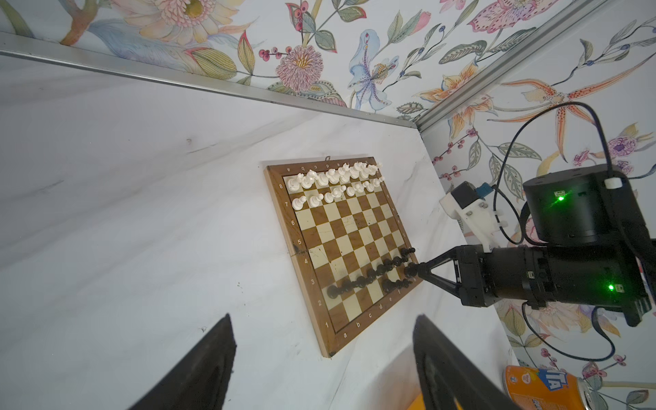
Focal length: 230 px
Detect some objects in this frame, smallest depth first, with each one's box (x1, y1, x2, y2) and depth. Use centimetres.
1. white chess piece: [286, 174, 303, 192]; 32.2 cm
2. wooden chessboard: [265, 157, 421, 357]; 33.8 cm
3. white chess piece: [326, 168, 340, 184]; 36.9 cm
4. orange can: [504, 366, 592, 410]; 43.0 cm

